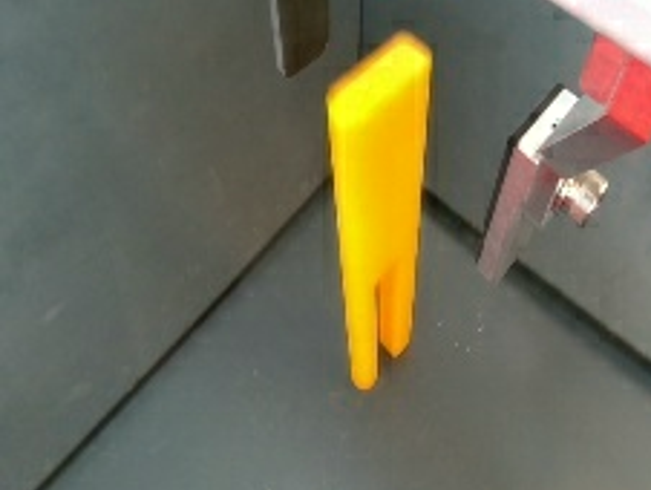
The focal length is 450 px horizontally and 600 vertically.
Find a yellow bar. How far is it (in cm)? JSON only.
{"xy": [378, 113], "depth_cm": 14.5}
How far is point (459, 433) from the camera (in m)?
0.243
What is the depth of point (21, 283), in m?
0.226
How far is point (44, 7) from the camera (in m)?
0.232
